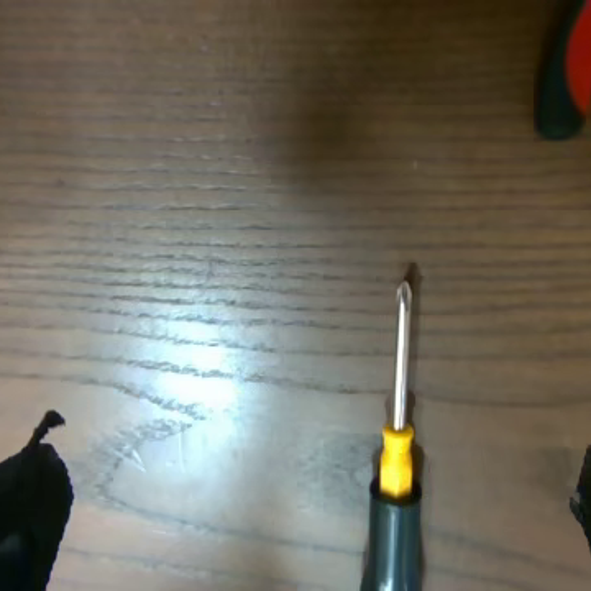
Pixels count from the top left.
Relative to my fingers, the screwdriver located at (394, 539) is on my right.
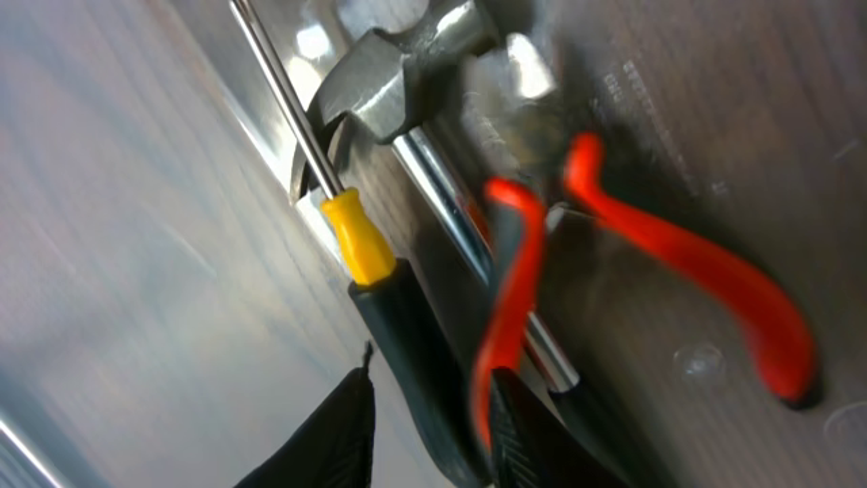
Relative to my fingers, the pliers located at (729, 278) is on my right.
